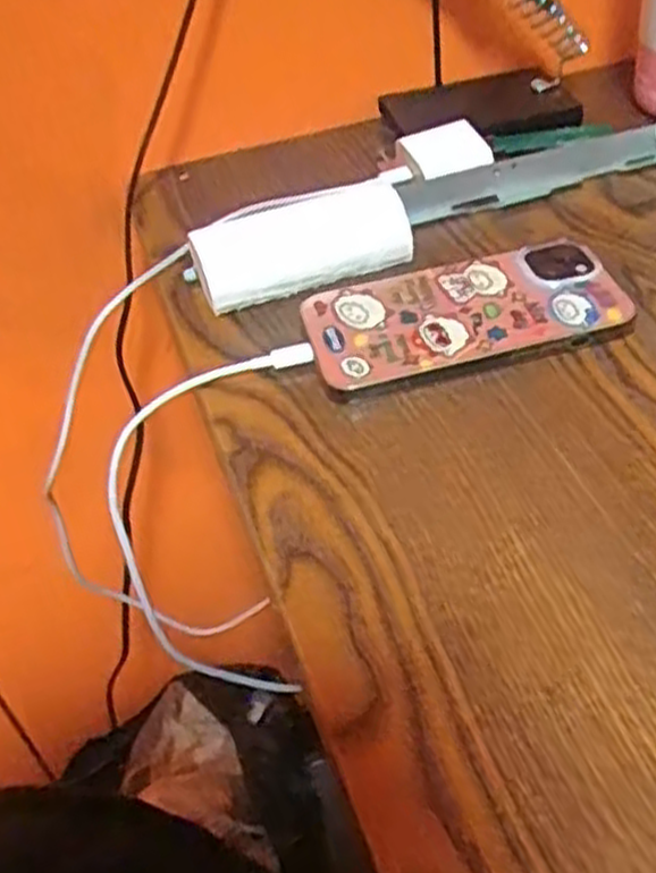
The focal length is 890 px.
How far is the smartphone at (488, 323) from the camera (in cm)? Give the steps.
Edge pixels: (311, 349), (612, 279)
True size across the view ≈ 14.0 cm
Apparent size = √((612 - 311)² + (349 - 279)²) = 309 px
Depth = focal length · true size / apparent size = 890 · 14.0 / 309 = 40.3 cm
